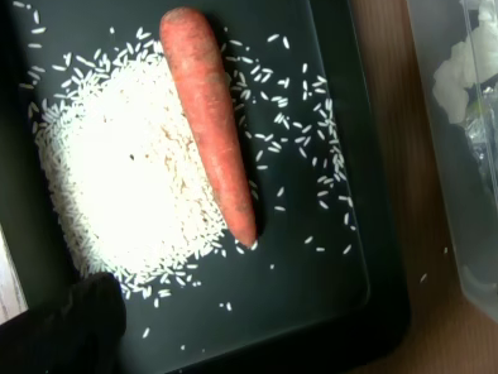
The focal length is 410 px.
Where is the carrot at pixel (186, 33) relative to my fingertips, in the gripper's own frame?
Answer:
Left: 6.4 cm, up: 3.2 cm, forward: 15.0 cm
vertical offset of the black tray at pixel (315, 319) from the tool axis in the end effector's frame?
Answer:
Down: 14.4 cm
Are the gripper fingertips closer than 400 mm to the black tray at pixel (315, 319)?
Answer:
Yes
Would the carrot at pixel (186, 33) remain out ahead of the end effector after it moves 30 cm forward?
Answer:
No
